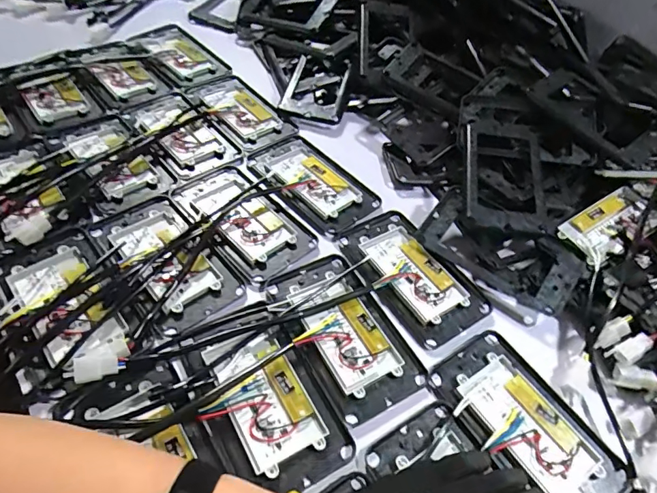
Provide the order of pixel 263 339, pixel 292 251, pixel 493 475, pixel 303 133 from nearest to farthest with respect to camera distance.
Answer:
pixel 493 475
pixel 263 339
pixel 292 251
pixel 303 133

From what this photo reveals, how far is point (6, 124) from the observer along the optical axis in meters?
0.52

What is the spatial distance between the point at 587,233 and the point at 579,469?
253mm

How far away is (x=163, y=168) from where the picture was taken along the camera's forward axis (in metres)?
0.52

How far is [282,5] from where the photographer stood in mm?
740

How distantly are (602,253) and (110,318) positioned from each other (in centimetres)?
48.8

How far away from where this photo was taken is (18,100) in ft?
1.78

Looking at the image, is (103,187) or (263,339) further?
(103,187)

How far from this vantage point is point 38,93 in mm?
557

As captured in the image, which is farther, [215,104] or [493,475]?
[215,104]

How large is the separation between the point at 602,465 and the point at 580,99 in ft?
1.38

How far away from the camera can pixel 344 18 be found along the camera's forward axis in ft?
2.49

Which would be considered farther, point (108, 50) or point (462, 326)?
point (108, 50)

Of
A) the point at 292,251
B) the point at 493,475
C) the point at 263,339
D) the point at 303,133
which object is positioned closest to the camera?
the point at 493,475

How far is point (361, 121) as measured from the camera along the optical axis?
63.6cm

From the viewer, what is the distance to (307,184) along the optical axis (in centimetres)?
52.9

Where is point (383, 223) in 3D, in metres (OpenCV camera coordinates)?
(0.061, -0.026, 0.506)

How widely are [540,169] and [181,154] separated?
41.6cm

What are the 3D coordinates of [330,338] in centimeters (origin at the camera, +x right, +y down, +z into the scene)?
(0.2, 8.1, 40.0)

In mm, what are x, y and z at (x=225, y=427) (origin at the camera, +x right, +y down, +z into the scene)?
(-77, 136, 341)

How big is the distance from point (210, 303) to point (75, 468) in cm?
19.2

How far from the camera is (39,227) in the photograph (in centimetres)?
43.7

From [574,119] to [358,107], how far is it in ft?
0.91
